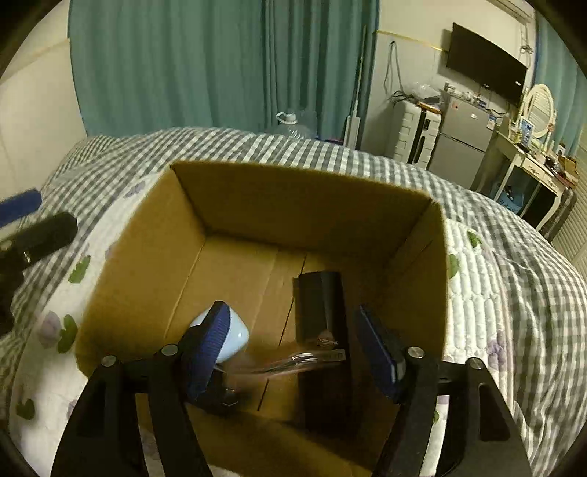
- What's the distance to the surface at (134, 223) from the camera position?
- 142 mm from the camera.
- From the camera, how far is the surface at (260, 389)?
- It's 168 mm away.
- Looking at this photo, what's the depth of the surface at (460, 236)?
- It's about 241 mm away.
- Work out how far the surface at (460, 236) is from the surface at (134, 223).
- roughly 356 mm
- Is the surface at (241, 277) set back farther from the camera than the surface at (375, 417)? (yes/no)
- yes
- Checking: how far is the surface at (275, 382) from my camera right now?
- It's 171 mm away.
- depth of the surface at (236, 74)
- 1238 mm or so.
